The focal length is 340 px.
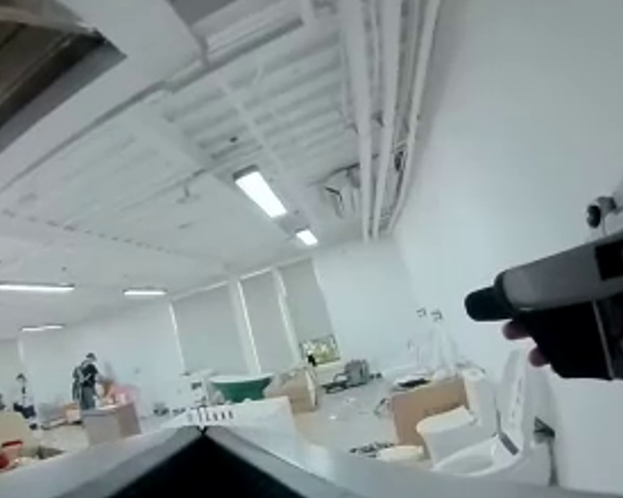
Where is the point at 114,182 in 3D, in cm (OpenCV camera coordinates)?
(-154.9, -56.5, 240.8)

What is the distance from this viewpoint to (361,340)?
557.6cm

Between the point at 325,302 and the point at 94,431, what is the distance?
4.310 m

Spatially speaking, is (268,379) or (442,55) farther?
(268,379)

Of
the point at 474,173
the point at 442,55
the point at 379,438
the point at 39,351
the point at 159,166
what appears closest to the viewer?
the point at 442,55

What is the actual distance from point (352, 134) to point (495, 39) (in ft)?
6.050

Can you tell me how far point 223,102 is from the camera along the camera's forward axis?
204.8 cm

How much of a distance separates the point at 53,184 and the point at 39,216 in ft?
1.958

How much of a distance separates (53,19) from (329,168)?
3187 mm

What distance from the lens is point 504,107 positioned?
1.550 m

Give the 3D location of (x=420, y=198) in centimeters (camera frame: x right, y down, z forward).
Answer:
(111.8, -51.5, 360.2)

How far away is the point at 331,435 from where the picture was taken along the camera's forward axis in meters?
3.794

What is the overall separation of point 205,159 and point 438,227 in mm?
2214

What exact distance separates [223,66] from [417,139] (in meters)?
2.095

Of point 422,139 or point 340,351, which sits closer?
point 422,139

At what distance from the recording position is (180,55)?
4.084ft

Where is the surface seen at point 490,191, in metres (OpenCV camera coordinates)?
(1.061, -0.335, 2.033)

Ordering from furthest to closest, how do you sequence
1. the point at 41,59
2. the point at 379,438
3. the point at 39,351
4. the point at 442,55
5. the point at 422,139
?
the point at 39,351 → the point at 379,438 → the point at 422,139 → the point at 442,55 → the point at 41,59

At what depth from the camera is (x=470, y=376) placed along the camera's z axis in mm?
2677

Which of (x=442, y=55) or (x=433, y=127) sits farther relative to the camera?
(x=433, y=127)

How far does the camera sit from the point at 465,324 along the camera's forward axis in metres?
3.265

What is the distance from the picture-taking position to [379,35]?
149.7cm

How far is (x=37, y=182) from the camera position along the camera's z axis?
1932mm
